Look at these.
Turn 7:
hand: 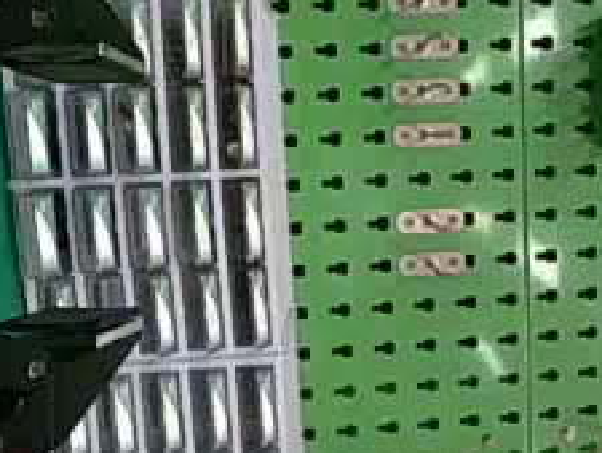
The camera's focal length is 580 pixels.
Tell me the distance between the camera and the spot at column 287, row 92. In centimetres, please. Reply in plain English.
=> I'd say 69.6 cm.
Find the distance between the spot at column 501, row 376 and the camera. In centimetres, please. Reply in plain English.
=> It's roughly 71.8 cm from the lens.
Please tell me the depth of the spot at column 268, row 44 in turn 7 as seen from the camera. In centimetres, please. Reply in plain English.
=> Around 59.2 cm.
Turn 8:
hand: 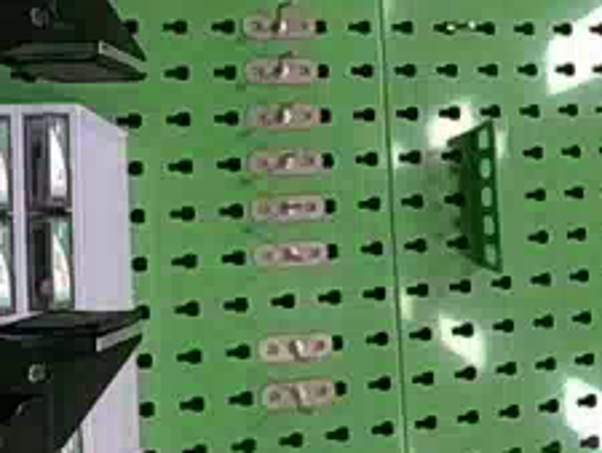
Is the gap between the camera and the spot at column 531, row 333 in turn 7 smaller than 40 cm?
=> No
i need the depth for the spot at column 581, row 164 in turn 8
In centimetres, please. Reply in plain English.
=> Estimated at 67.8 cm.
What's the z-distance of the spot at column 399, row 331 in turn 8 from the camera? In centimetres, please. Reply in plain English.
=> About 67.1 cm from the camera.
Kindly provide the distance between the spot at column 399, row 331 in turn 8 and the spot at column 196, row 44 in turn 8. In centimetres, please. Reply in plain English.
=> About 39.9 cm apart.
